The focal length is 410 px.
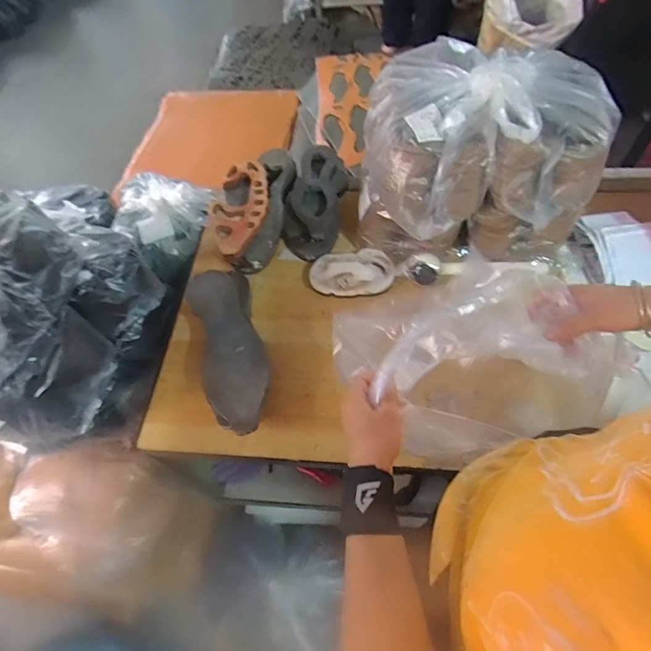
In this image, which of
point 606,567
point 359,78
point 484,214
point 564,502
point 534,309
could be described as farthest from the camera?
point 359,78

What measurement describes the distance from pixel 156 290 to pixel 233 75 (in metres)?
2.181

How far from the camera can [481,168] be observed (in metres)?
0.659

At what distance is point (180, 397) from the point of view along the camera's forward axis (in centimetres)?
71.1

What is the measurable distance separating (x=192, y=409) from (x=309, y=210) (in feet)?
1.526

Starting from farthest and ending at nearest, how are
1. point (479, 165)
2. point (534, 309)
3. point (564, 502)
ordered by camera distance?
point (479, 165) > point (534, 309) > point (564, 502)

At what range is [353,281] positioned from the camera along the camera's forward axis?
2.621ft

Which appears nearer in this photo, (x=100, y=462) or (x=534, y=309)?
(x=534, y=309)

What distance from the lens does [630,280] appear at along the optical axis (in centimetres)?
75.6

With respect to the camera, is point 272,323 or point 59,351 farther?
point 272,323

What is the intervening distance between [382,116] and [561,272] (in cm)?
43.5

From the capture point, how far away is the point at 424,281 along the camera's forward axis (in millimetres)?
769

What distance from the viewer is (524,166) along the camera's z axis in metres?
0.650

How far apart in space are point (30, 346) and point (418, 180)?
0.627m

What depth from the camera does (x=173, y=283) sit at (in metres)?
0.883

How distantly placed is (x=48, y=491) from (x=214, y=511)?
1.591 ft

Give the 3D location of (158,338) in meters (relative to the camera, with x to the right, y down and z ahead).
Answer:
(-0.354, 0.027, 0.866)

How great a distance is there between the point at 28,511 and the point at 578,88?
1177mm

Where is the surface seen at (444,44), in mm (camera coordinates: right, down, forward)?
(215, -509, 740)

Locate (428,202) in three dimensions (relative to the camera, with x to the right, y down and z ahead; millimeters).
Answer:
(177, -211, 700)

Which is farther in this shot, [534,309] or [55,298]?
[55,298]

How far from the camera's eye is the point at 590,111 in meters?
0.674

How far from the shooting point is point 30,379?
55.7cm
